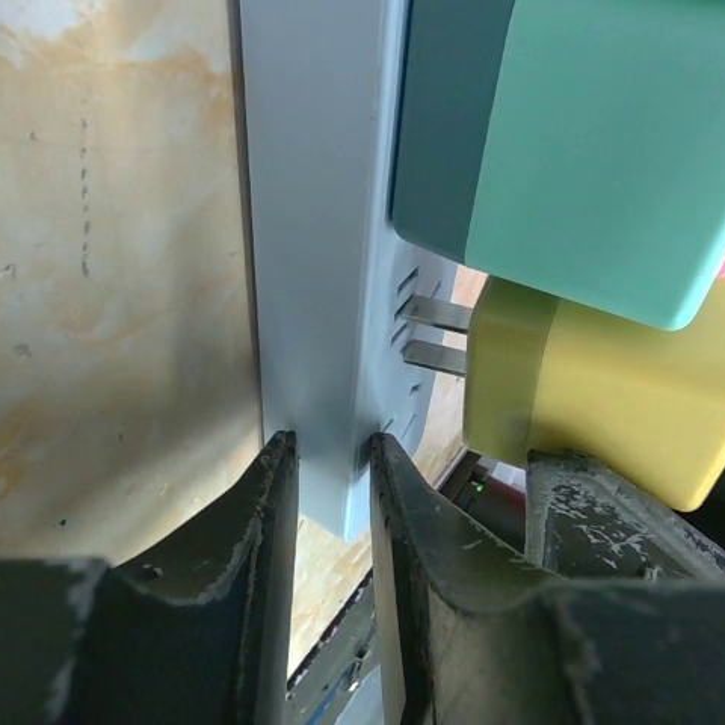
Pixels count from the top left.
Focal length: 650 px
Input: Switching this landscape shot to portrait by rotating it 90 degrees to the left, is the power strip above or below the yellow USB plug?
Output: Below.
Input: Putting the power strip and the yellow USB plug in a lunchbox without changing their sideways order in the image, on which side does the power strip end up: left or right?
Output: Left.
